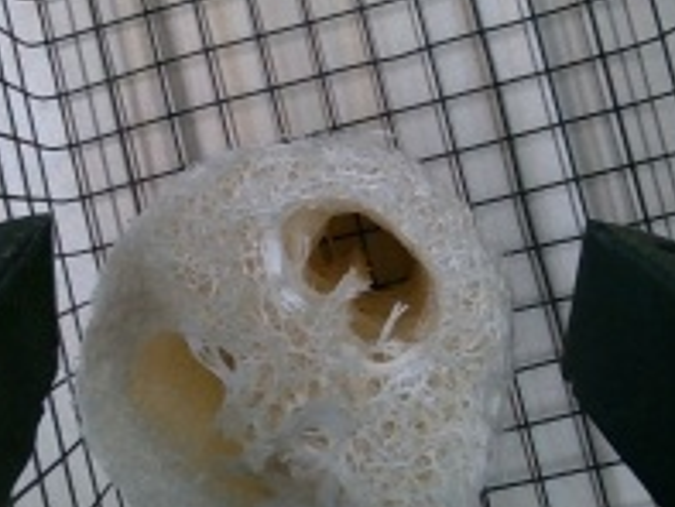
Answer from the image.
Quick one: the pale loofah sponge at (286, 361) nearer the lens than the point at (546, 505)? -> Yes
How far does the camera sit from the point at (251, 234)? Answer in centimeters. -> 10.1 centimeters
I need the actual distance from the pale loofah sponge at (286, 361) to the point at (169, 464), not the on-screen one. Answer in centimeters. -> 2.1 centimeters
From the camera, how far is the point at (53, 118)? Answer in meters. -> 0.178 meters
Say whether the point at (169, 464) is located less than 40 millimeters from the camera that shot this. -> No
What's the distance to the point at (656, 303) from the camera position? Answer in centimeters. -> 8.5 centimeters
